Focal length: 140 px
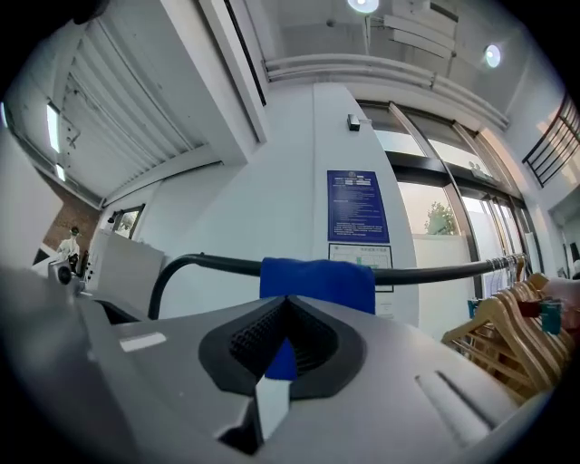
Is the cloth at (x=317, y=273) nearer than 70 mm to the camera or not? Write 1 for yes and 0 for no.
0
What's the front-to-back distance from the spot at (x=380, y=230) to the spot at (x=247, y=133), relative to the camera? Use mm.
363 mm
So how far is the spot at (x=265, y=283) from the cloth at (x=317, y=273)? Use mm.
66 mm
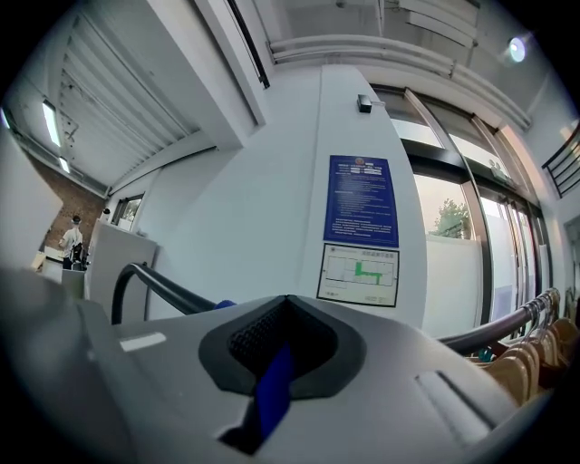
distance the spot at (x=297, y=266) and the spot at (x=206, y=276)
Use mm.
475 mm
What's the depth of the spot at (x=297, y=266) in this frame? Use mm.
527 mm
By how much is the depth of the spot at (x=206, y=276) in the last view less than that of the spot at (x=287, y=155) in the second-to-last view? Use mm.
327 mm
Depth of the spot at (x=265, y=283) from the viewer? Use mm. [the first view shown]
163 mm
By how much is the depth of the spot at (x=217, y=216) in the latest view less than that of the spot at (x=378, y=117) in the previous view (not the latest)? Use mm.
961 mm
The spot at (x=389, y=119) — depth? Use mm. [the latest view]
665 mm
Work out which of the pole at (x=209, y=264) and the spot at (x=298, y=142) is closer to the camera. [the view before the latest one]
the pole at (x=209, y=264)
